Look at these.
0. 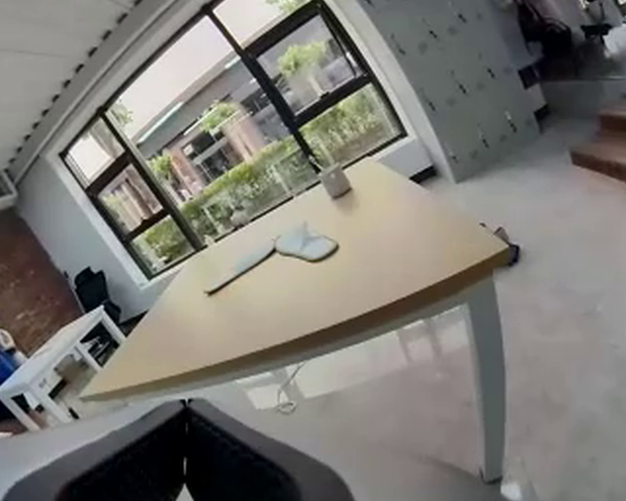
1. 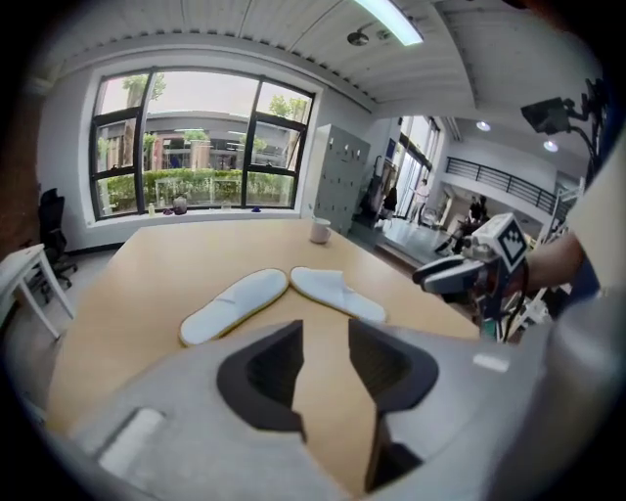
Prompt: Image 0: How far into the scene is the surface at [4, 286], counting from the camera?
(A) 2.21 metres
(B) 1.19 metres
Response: A

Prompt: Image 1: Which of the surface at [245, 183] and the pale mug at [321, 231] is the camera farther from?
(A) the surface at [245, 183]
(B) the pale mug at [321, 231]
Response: A

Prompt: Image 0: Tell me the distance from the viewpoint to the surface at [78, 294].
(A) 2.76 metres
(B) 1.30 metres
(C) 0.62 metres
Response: A

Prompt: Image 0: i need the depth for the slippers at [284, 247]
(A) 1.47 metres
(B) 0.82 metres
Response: B

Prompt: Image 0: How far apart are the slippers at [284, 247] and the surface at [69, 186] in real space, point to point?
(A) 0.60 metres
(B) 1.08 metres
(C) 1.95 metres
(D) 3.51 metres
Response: D

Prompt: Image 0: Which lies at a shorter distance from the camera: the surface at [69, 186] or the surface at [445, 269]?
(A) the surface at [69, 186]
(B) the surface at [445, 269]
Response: B

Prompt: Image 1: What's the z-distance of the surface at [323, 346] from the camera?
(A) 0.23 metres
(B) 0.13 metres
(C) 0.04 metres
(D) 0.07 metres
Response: A

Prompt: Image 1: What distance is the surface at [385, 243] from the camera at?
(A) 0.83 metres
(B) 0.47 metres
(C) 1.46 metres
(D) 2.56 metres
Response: D

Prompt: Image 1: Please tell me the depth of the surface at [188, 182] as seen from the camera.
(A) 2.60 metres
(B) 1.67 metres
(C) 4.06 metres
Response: B

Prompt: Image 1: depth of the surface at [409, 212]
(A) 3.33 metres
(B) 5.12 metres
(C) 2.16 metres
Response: B

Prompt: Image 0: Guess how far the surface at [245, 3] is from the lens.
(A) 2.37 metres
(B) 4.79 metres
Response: A

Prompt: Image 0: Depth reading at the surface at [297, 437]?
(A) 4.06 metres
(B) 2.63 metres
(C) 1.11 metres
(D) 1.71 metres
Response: C

